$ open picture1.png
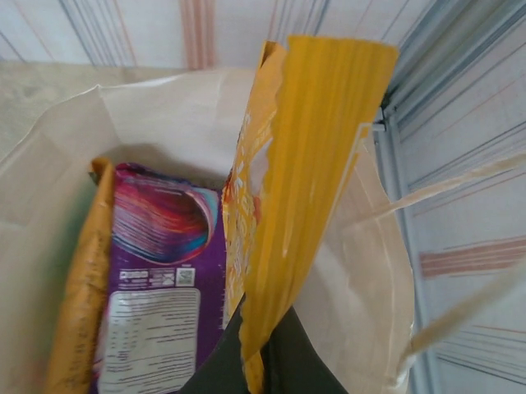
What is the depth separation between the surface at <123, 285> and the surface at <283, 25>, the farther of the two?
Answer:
19.4 cm
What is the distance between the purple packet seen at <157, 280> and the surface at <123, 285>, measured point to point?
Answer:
1.9 cm
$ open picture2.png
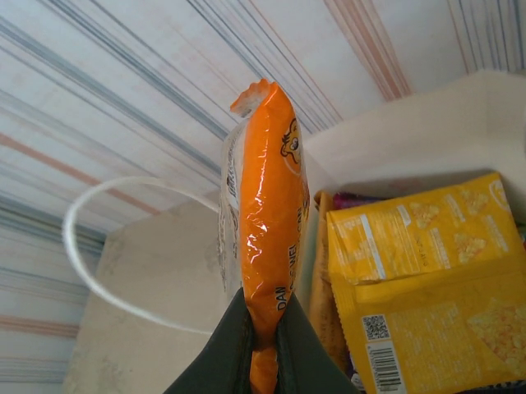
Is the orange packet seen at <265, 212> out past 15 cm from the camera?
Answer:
no
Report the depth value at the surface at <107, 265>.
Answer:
88.2 cm
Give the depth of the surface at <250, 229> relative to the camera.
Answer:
7.5 cm
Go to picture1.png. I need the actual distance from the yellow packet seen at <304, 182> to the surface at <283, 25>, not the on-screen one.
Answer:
36.9 cm
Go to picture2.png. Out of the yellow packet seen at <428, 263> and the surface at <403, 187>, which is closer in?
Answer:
the yellow packet seen at <428, 263>
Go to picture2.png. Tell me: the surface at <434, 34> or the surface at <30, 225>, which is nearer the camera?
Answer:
the surface at <434, 34>
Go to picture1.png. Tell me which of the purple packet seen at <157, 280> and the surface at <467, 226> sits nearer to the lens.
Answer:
the purple packet seen at <157, 280>
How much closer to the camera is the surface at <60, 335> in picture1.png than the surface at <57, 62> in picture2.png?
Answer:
26.4 cm
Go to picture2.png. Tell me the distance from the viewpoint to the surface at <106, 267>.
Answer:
87.8 cm
